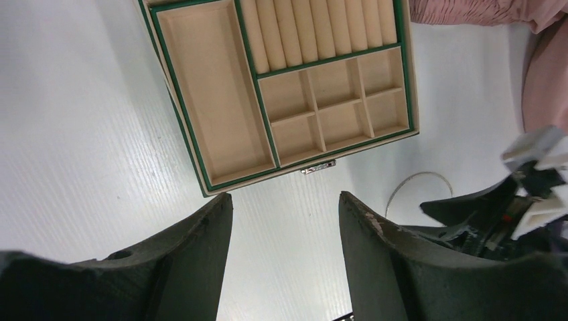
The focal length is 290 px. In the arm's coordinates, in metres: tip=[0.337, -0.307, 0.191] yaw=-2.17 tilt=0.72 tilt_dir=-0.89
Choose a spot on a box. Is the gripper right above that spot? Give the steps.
Box: at (289, 70)
Where the gripper would land: (252, 153)
Gap right in the image: about 0.032 m
Gap up in the image: about 0.075 m
Image right, in the arm's axes = (cos(yaw), sin(yaw)) = (cos(-2.17), sin(-2.17)) = (-0.564, -0.826)
Image up, in the arm's axes = (-sin(yaw), cos(yaw)) = (0.826, -0.564)
Move = gap right * image right + gap up * image up = 0.032 * (-0.564, -0.826) + 0.075 * (0.826, -0.564) = (0.044, -0.069) m
Goal = tip + move = (0.337, -0.307) + (0.044, -0.069) = (0.381, -0.376) m
Length of the move = sqrt(0.044^2 + (-0.069)^2) = 0.082 m
Lined up (within 0.02 m)? 0.082 >= 0.02, so no
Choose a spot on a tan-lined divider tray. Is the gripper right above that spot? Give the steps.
Tan-lined divider tray: at (199, 26)
Where the gripper would land: (252, 153)
Gap right in the image: about -0.041 m
Gap up in the image: about 0.110 m
Image right, in the arm's axes = (cos(yaw), sin(yaw)) = (cos(-2.17), sin(-2.17)) = (-0.564, -0.826)
Image up, in the arm's axes = (-sin(yaw), cos(yaw)) = (0.826, -0.564)
Move = gap right * image right + gap up * image up = -0.041 * (-0.564, -0.826) + 0.110 * (0.826, -0.564) = (0.114, -0.028) m
Goal = tip + move = (0.337, -0.307) + (0.114, -0.028) = (0.451, -0.335) m
Length of the move = sqrt(0.114^2 + (-0.028)^2) = 0.117 m
Lined up (within 0.02 m)? 0.117 >= 0.02, so no
